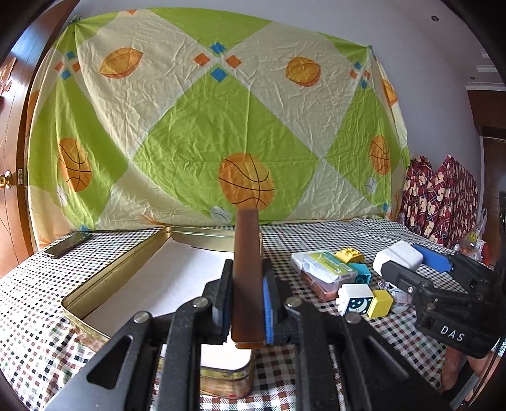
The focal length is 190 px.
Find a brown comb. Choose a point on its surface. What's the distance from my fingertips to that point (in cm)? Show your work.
Where the fingertips would meet: at (247, 266), depth ≈ 13.1 cm
Brown comb: at (248, 327), depth ≈ 8.2 cm
Forward = object depth - fingertip depth = 8.2 - 13.1 = -4.9 cm
Right of the fingertips ≈ 0.1 cm
Down from the fingertips ≈ 1.9 cm
Total distance = √(forward² + right² + down²) = √((-4.9)² + 0.1² + 1.9²) = 5.3 cm
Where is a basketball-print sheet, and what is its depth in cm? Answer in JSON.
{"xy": [166, 116], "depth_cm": 41.1}
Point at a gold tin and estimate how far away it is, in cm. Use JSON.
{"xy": [97, 286], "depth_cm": 17.3}
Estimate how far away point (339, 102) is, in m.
0.517
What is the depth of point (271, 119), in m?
0.480
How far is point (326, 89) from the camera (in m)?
0.497
